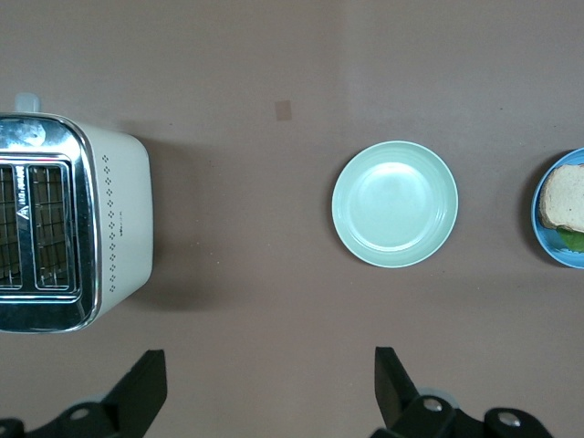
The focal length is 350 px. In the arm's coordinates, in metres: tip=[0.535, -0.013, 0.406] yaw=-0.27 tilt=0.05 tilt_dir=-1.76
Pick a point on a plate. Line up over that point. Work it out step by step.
Plate: at (394, 195)
Spot straight below the gripper: (287, 226)
Offset right in the picture ≈ 0.172 m
Offset up in the picture ≈ 0.047 m
Picture right, in the arm's axes = (cos(yaw), sin(yaw)) = (cos(-0.27), sin(-0.27)) = (0.964, -0.267)
Picture up, in the arm's axes = (-sin(yaw), cos(yaw)) = (0.267, 0.964)
Move = offset right * picture right + offset up * picture up = 0.172 * (0.964, -0.267) + 0.047 * (0.267, 0.964) = (0.178, -0.001) m
Goal = tip + move = (0.535, -0.013) + (0.178, -0.001) = (0.713, -0.014) m
Length of the move = sqrt(0.178^2 + (-0.001)^2) = 0.178 m
Lined up to begin with (within 0.02 m)? 0.178 >= 0.02, so no
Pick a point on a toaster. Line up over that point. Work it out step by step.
Toaster: at (76, 192)
Spot straight below the gripper: (287, 226)
Offset right in the picture ≈ -0.226 m
Offset up in the picture ≈ 0.070 m
Picture right, in the arm's axes = (cos(yaw), sin(yaw)) = (cos(-0.27), sin(-0.27)) = (0.964, -0.267)
Picture up, in the arm's axes = (-sin(yaw), cos(yaw)) = (0.267, 0.964)
Move = offset right * picture right + offset up * picture up = -0.226 * (0.964, -0.267) + 0.070 * (0.267, 0.964) = (-0.199, 0.128) m
Goal = tip + move = (0.535, -0.013) + (-0.199, 0.128) = (0.336, 0.115) m
Length of the move = sqrt((-0.199)^2 + 0.128^2) = 0.237 m
Lined up to begin with (within 0.02 m)? 0.237 >= 0.02, so no
